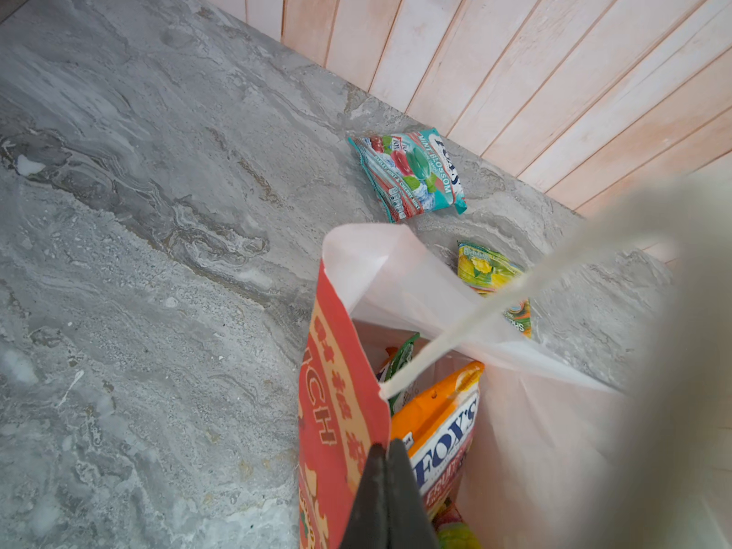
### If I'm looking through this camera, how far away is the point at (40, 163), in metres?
~0.327 m

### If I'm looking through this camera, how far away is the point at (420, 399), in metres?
~0.194 m

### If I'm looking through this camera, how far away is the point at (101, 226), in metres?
~0.324 m

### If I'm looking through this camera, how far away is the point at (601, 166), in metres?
~0.477 m

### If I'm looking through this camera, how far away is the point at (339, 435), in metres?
~0.106 m

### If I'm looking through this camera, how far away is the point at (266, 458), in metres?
~0.300 m

